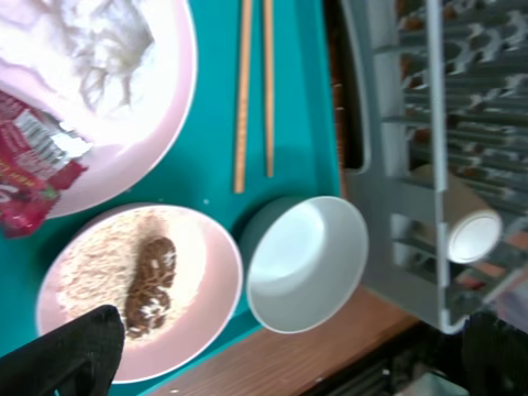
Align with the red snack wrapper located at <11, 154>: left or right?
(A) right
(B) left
B
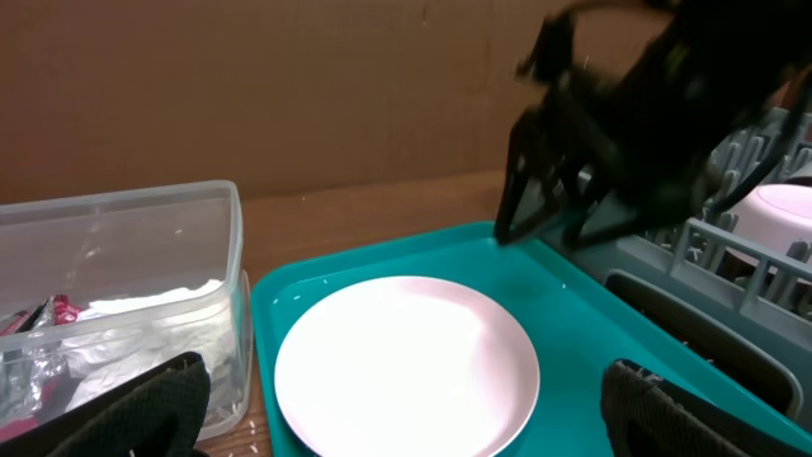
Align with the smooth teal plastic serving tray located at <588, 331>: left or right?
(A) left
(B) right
B
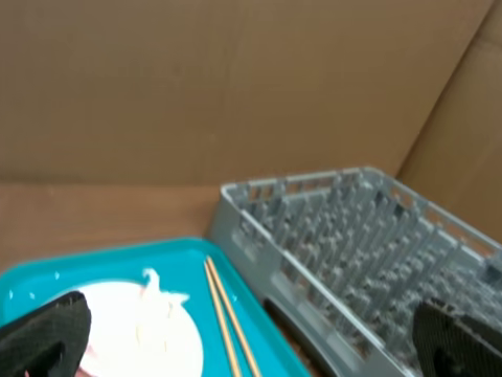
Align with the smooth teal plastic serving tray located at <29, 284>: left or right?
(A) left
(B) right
A
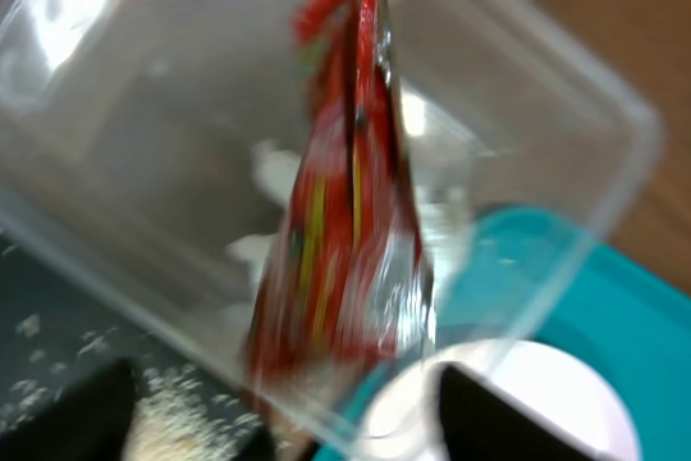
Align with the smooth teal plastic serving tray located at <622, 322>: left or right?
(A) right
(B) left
A
